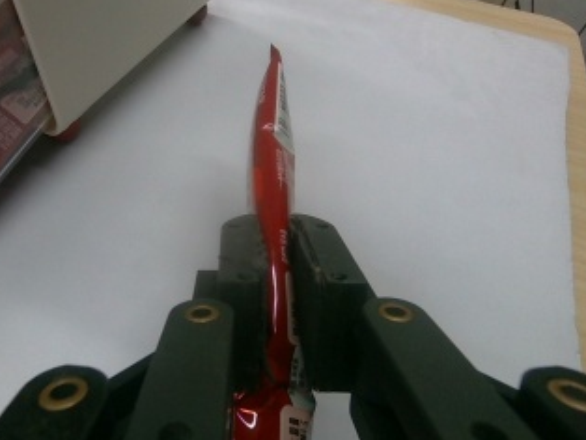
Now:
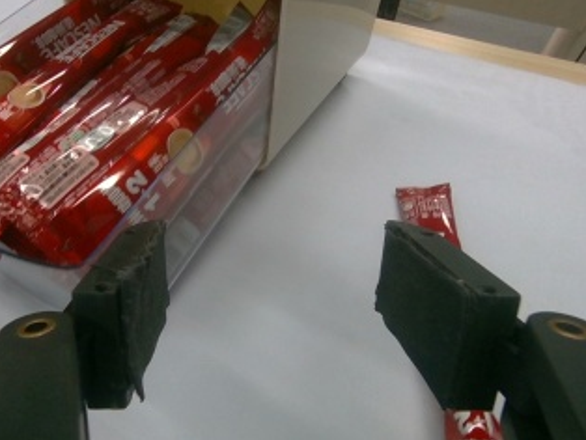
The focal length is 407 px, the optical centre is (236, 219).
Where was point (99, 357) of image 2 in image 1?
on the gripper
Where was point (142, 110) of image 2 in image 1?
out of view
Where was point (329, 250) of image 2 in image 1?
[143, 232]
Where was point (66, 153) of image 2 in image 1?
out of view
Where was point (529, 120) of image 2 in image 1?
[410, 62]
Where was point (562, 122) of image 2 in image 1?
[445, 63]
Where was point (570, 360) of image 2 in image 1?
on the gripper
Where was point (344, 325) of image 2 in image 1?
[142, 330]
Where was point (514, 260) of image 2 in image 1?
[367, 228]
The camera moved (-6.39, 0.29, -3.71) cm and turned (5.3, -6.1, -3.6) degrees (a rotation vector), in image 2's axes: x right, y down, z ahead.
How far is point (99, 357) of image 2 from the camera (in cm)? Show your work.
Same point in image 1: it moves with the camera, so can't triangulate
Depth ≈ 7.0 cm
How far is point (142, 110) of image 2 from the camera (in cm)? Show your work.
Same point in image 1: out of view, so can't triangulate
Depth ≈ 15.8 cm
